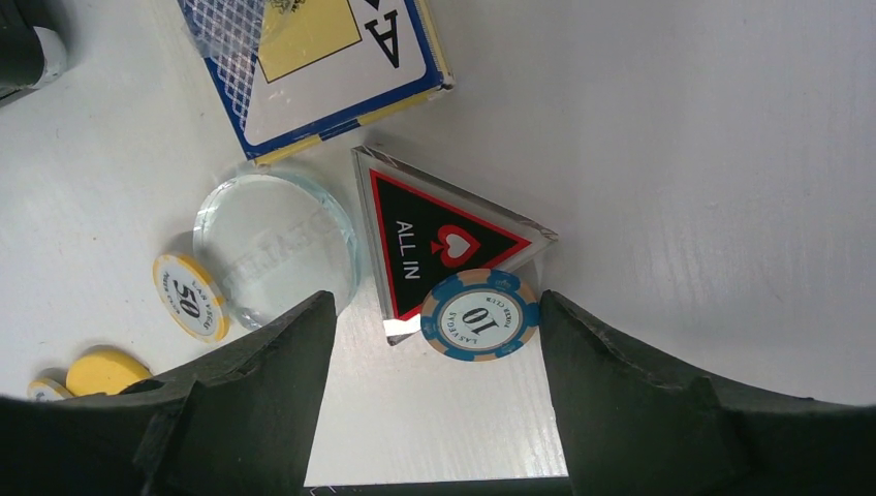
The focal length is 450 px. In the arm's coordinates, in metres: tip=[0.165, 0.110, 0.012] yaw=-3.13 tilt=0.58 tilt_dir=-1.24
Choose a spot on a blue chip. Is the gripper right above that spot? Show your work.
Blue chip: at (478, 312)
Where the gripper would land: (437, 298)
Gap right in the picture ≈ 0.015 m
Gap up in the picture ≈ -0.001 m
Picture right, in the arm's axes = (cos(yaw), sin(yaw)) = (cos(-3.13), sin(-3.13)) = (-1.000, -0.012)
Picture up, in the arm's axes = (-sin(yaw), cos(yaw)) = (0.012, -1.000)
Move = gap right × picture right + gap up × picture up = 0.015 × (-1.000, -0.012) + (-0.001) × (0.012, -1.000) = (-0.015, 0.001) m
Goal = tip + move = (0.165, 0.110) + (-0.015, 0.001) = (0.150, 0.111) m
Distance to move = √((-0.015)² + 0.001²) = 0.015 m
Lined up (within 0.02 m)? 0.015 < 0.02, so yes
